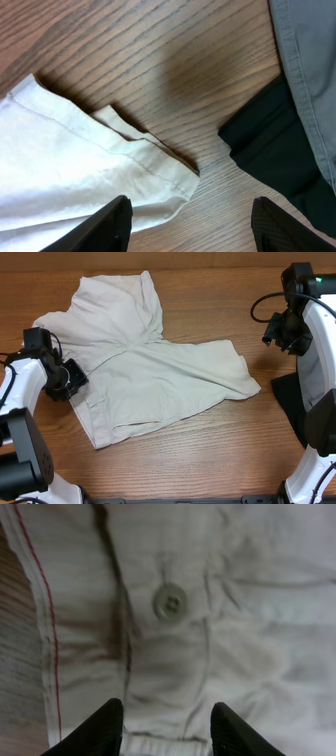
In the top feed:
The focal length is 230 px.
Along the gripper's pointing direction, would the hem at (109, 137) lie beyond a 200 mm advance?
no
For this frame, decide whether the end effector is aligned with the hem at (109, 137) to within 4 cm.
no
